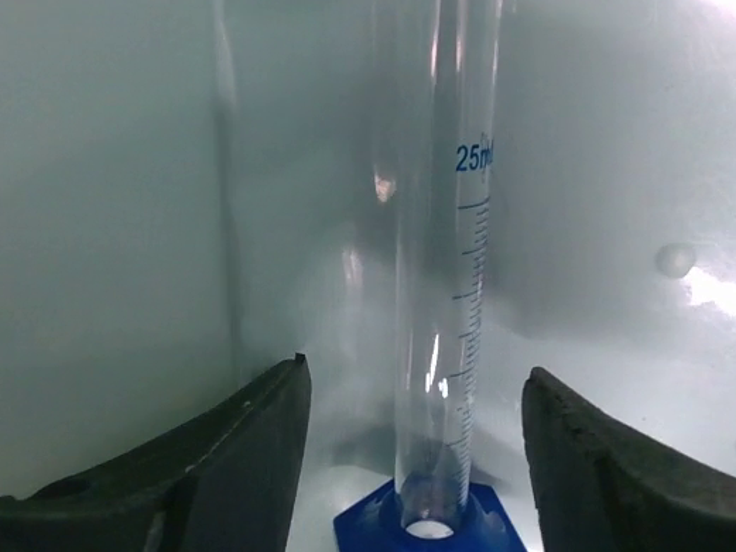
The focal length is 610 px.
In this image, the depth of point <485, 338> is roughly one hundred fifty-nine millimetres.
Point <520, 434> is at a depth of one hundred seventy-one millimetres.
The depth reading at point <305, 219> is one hundred forty-six millimetres.
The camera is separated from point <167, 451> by ninety-three millimetres.
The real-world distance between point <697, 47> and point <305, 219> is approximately ninety millimetres.
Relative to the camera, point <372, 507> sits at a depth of one hundred seventy-nine millimetres.
